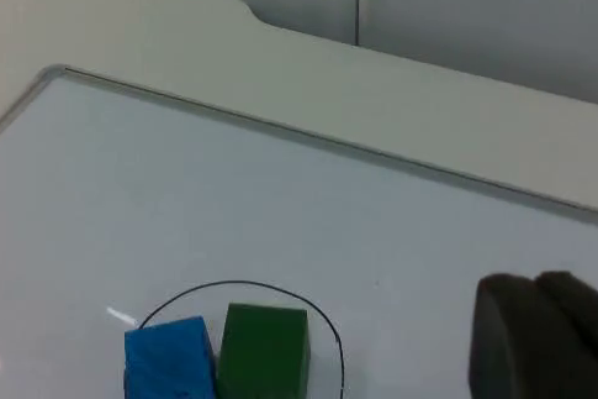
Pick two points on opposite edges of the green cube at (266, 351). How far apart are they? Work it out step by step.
Real span ≈ 5.1 cm
Edge pixels: (221, 351), (308, 351)
Apparent span = 308 - 221 = 87 px
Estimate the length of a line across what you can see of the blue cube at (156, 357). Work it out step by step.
Real span ≈ 5.1 cm
Edge pixels: (126, 357), (211, 357)
Apparent span = 211 - 126 = 85 px
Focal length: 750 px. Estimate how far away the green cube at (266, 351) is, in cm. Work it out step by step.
Depth = focal length × real span / apparent span = 750 × 5.1 / 87 = 44.0 cm
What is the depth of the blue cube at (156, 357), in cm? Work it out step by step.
Depth = focal length × real span / apparent span = 750 × 5.1 / 85 = 45.0 cm
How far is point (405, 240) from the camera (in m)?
0.549
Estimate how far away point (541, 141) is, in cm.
60.6
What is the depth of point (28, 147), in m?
0.660
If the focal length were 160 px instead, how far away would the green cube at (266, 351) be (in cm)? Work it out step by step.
Depth = focal length × real span / apparent span = 160 × 5.1 / 87 = 9.4 cm
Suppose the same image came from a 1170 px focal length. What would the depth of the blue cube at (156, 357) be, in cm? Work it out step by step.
Depth = focal length × real span / apparent span = 1170 × 5.1 / 85 = 70.2 cm
